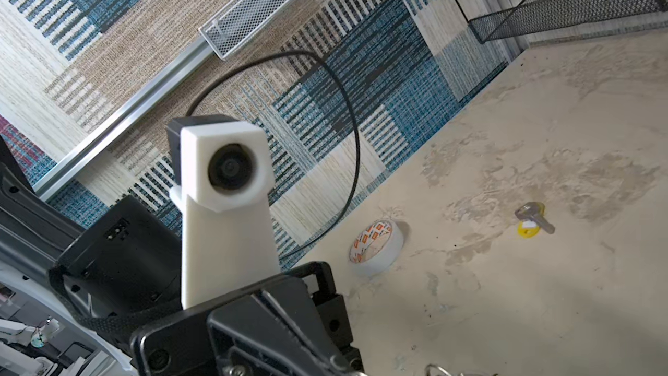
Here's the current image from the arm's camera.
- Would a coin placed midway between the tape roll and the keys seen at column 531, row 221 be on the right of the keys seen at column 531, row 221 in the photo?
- no
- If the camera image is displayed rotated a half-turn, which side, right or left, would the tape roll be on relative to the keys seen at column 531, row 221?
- right
